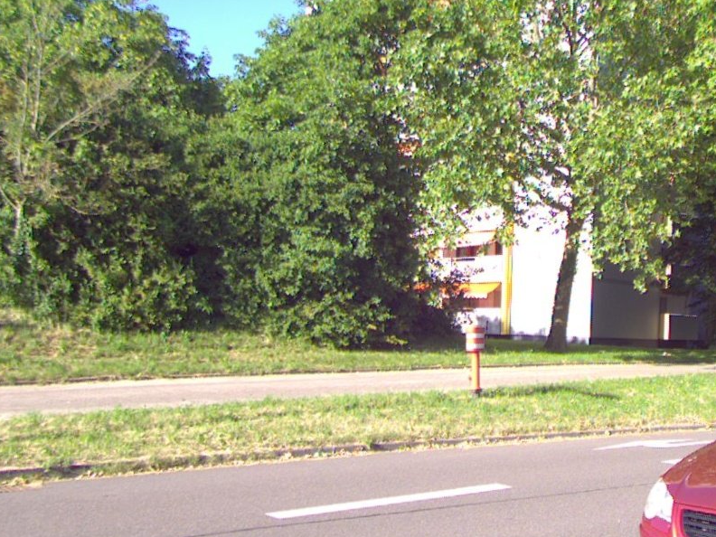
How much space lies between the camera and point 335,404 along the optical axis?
13688 millimetres

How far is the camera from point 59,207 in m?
20.3

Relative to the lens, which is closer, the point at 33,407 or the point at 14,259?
the point at 33,407

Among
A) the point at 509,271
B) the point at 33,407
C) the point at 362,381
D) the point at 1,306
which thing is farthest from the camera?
the point at 509,271

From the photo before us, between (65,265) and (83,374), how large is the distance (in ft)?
13.0

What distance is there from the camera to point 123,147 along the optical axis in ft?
76.5

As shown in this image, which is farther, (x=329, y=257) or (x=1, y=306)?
(x=329, y=257)

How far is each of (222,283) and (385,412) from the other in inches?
387

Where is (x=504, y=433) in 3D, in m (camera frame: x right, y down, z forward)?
(2.19, 2.37, 13.21)

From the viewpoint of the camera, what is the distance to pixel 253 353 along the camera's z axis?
2028 centimetres

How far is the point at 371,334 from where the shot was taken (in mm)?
22570

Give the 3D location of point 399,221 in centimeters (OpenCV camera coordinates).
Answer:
(133, -140, 2872)

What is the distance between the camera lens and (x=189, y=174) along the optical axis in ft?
73.9

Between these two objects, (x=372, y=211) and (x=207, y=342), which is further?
(x=372, y=211)

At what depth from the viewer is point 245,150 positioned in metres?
23.8

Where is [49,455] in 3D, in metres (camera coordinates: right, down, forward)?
(-3.36, 1.96, 9.83)

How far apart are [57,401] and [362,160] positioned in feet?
38.2

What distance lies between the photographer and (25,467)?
31.1ft

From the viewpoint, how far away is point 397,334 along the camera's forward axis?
2319cm

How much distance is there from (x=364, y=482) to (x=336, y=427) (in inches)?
113

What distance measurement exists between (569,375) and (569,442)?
7.17 metres

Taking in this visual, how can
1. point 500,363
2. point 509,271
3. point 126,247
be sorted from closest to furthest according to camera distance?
point 126,247 → point 500,363 → point 509,271

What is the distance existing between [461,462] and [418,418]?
8.52 feet
